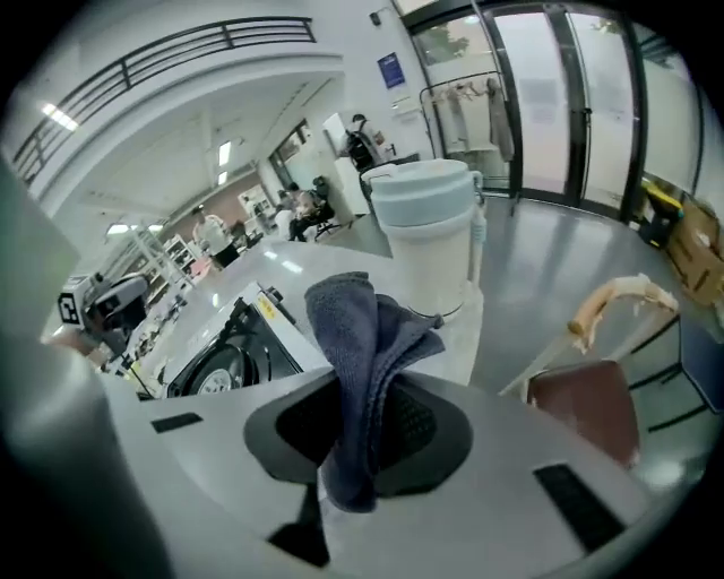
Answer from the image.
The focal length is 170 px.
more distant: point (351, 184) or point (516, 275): Point (351, 184).
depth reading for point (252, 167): 14.7 feet.
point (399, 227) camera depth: 0.4 feet.
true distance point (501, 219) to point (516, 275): 2.8 feet.
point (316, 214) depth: 9.8 feet.
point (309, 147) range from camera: 8.4 feet.
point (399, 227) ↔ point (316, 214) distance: 10.7 feet.
